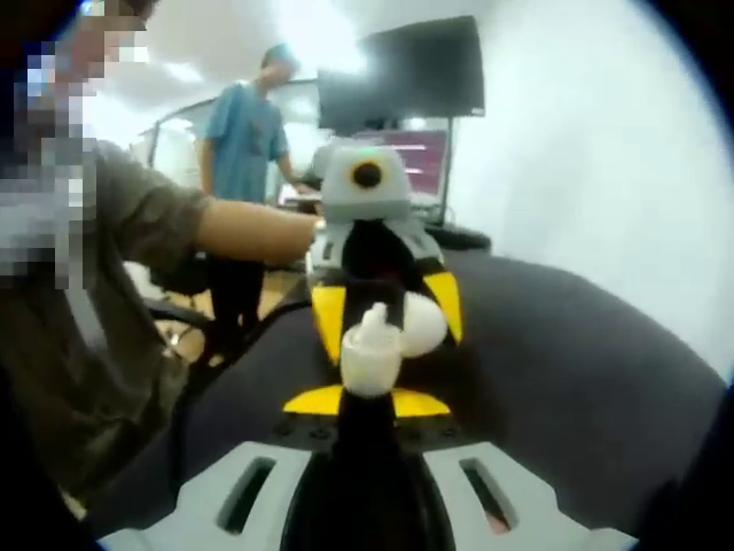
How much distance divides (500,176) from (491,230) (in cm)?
32.0

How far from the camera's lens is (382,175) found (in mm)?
181

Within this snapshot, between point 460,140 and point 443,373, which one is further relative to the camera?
point 460,140

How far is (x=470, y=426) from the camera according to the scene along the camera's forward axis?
99 millimetres

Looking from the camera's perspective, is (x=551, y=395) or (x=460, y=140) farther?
(x=460, y=140)

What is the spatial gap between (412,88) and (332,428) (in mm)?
780

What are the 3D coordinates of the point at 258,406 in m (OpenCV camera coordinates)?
(-0.056, 0.068, 0.103)

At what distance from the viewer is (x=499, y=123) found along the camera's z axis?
1.03m

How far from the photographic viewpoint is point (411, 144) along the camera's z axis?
66.7cm

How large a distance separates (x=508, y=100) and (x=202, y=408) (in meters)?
1.52

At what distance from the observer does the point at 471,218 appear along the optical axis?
1573 mm

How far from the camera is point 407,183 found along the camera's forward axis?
0.624ft

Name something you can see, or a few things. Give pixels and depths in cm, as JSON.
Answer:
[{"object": "white earphone", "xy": [371, 351], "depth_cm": 9.4}, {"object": "dark monitor", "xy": [401, 76], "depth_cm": 54.9}]

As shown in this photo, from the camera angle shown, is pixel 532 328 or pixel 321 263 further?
pixel 532 328

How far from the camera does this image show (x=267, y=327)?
7.12 inches

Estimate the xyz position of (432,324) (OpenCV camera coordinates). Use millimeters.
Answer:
(32, 24, 114)

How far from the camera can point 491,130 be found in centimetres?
114.6

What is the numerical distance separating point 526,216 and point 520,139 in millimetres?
391
